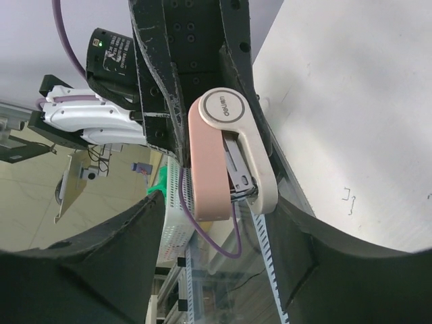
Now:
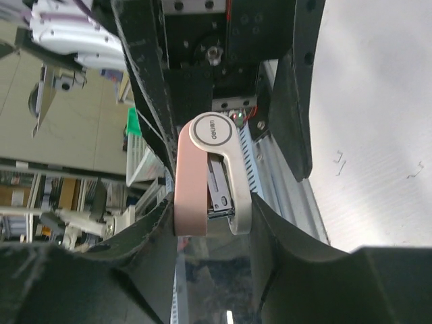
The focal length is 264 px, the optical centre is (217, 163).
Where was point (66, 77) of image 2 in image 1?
[93, 168]
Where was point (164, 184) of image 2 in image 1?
[184, 266]
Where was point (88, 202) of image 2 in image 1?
hidden
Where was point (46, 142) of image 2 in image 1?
hidden
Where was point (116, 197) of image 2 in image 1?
hidden
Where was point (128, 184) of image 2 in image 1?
hidden
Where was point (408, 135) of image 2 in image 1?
[413, 151]
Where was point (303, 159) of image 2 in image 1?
moved
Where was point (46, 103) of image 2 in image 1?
[72, 191]
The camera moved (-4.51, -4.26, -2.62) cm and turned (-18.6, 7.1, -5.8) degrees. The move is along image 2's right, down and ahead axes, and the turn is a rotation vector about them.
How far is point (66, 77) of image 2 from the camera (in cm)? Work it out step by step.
Same point in image 1: (93, 168)
Lens distortion: small
Corrected for the turn = (93, 168) rotated by (18.6, -7.1, 5.8) degrees = (46, 60)
Parallax in x = 46 − 66 = -20 px
Pixels from centre = 46 − 217 = -171 px
Depth = (focal length × move right − pixels from centre × move ahead) / parallax = (264 × (-4.51) − (-171) × (-2.62)) / (-20) = (-1190.64 − 448.02) / (-20) = -1638.66 / (-20) = 81.9 cm
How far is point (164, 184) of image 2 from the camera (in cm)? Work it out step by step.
Same point in image 1: (184, 266)
Lens distortion: small
Corrected for the turn = (184, 266) rotated by (18.6, -7.1, 5.8) degrees = (148, 172)
Parallax in x = 148 − 164 = -16 px
Pixels from centre = 148 − 217 = -69 px
Depth = (focal length × move right − pixels from centre × move ahead) / parallax = (264 × (-4.51) − (-69) × (-2.62)) / (-16) = (-1190.64 − 180.78) / (-16) = -1371.42 / (-16) = 85.7 cm
